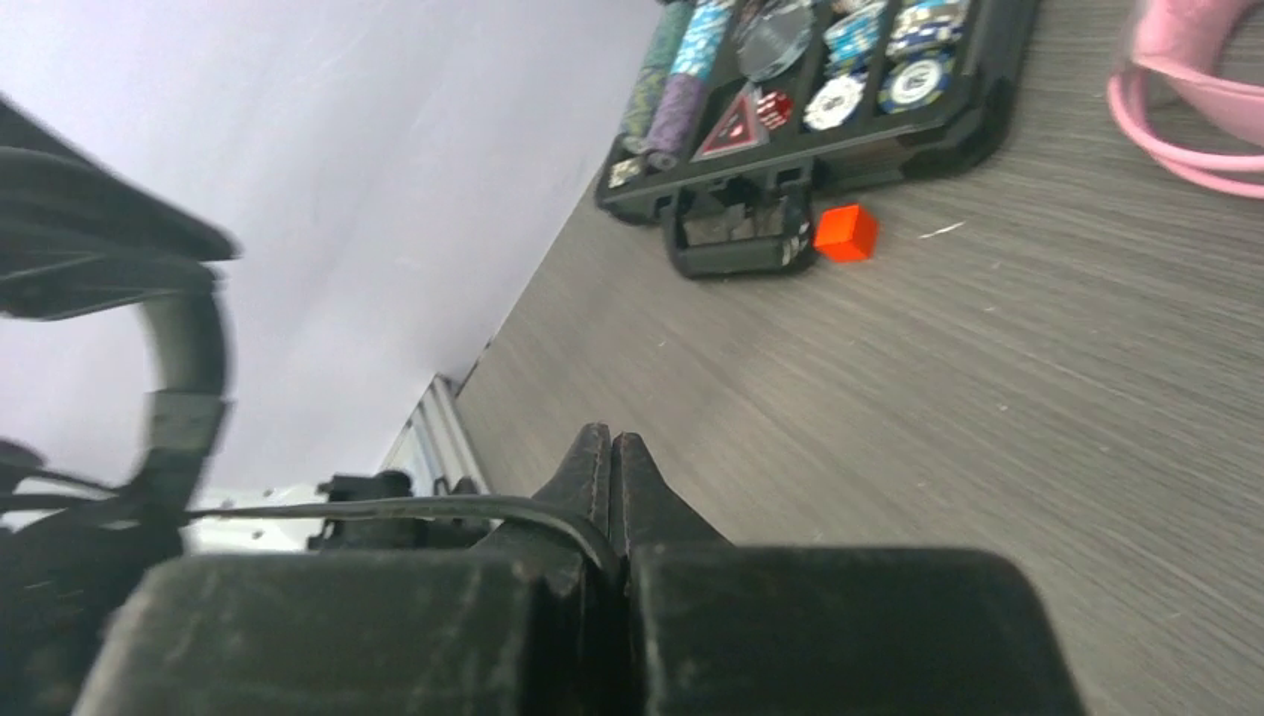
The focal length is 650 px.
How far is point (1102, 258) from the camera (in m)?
0.30
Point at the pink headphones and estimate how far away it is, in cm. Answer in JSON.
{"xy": [1196, 33], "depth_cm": 27.6}
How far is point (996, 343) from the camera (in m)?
0.32
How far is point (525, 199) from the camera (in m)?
0.78
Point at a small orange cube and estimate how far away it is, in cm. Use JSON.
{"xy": [844, 239], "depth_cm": 38.6}
